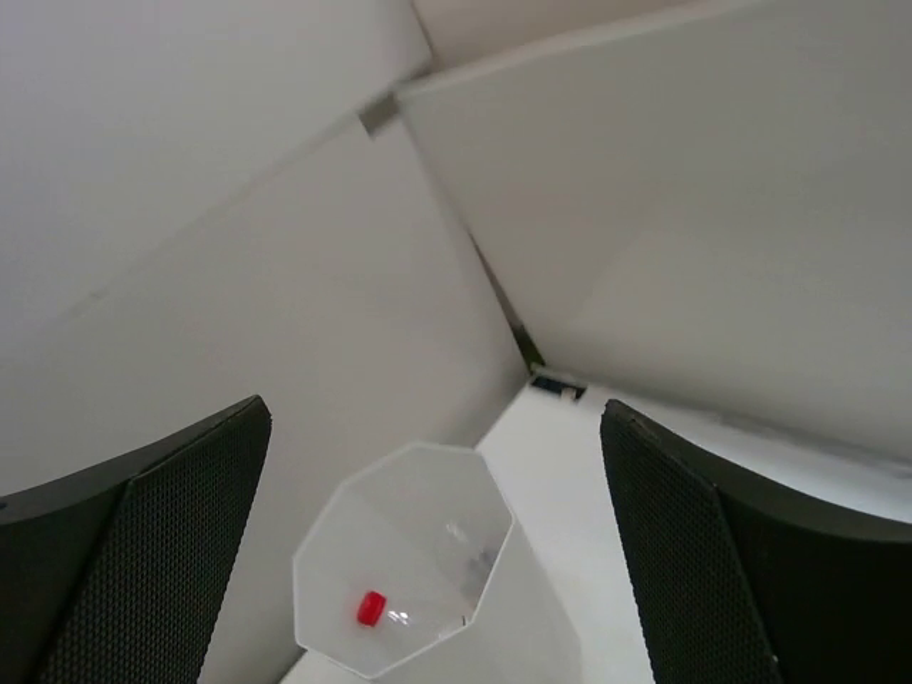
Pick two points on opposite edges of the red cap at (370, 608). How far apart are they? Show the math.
Real size ≈ 3.1 cm
Edges: (365, 624), (377, 593)
Size in the image = sqrt((377 - 365)^2 + (624 - 593)^2) = 33 px
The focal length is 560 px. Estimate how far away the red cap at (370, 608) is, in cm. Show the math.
Depth = focal length * real size / size in the image = 560 * 3.1 / 33 = 52.6 cm
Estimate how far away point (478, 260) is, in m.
0.912
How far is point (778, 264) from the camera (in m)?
0.544
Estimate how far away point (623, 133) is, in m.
0.551
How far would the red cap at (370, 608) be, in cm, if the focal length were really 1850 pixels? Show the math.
Depth = focal length * real size / size in the image = 1850 * 3.1 / 33 = 173.8 cm
